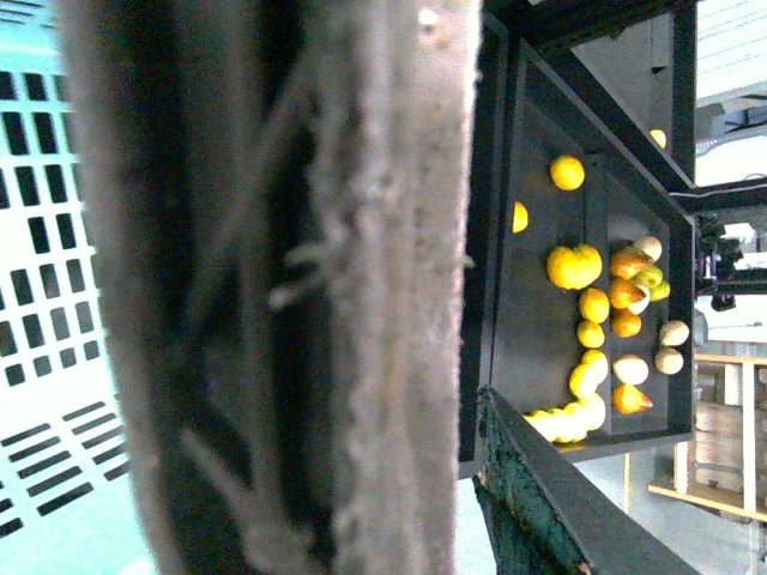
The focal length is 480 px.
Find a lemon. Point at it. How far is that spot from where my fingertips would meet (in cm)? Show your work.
Where the fingertips would meet: at (424, 394), depth ≈ 10.2 cm
Lemon: at (595, 304), depth ≈ 101.9 cm
Ahead = object depth - fingertip depth = 101.9 - 10.2 = 91.7 cm
Right of the fingertips ≈ 44.4 cm
Down from the fingertips ≈ 0.3 cm
Straight-line distance = √(ahead² + right² + down²) = √(91.7² + 44.4² + 0.3²) = 101.9 cm
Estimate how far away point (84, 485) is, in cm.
23.9
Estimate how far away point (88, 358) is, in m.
0.285
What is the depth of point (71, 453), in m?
0.252
